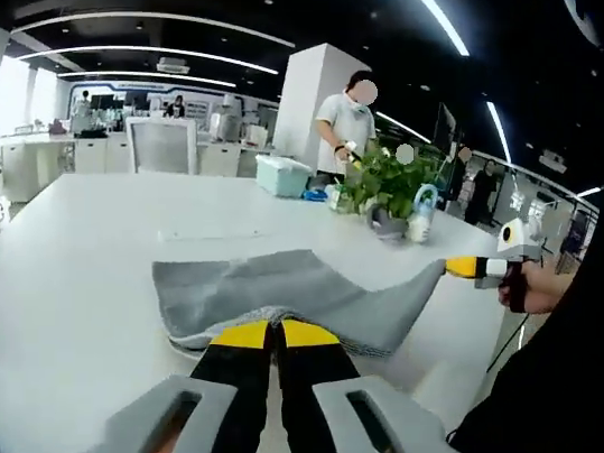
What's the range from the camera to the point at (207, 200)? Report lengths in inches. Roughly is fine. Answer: It's roughly 29 in from the lens.
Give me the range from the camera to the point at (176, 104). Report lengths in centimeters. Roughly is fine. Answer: Approximately 475 cm.
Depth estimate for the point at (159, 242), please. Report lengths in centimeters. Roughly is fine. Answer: Around 43 cm.
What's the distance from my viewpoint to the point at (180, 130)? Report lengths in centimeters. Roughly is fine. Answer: About 96 cm from the camera.
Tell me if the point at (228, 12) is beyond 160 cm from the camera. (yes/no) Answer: yes
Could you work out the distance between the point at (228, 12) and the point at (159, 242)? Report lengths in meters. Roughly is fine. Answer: It's about 3.68 m.
